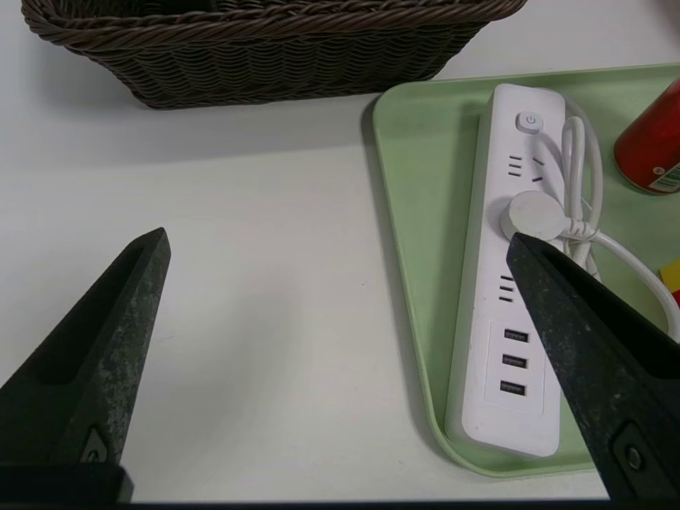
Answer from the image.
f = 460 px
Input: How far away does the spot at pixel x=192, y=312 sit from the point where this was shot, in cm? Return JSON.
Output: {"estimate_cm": 27.7}
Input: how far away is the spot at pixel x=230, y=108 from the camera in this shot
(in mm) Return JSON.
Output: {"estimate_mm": 346}
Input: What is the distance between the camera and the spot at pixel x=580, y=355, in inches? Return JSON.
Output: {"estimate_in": 3.8}
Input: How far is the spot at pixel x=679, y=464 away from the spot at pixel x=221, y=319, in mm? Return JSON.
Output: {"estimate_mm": 240}
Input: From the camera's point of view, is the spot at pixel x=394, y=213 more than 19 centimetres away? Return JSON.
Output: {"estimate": true}
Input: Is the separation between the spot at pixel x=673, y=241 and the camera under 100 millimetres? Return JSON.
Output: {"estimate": false}
